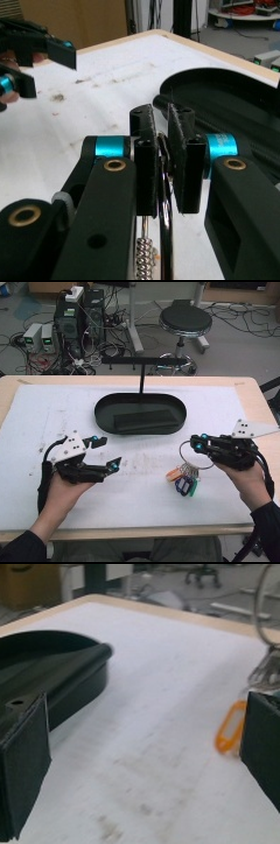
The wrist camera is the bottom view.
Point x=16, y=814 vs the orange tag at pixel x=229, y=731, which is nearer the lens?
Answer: Point x=16, y=814 is in front.
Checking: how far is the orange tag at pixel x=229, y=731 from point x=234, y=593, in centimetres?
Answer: They're about 309.4 centimetres apart.
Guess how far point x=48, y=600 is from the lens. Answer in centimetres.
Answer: Looks like 247.2 centimetres.
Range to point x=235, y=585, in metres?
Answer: About 3.279 metres.
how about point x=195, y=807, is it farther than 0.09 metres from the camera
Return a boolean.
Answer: True
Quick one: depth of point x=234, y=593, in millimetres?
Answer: It's about 3064 millimetres away.
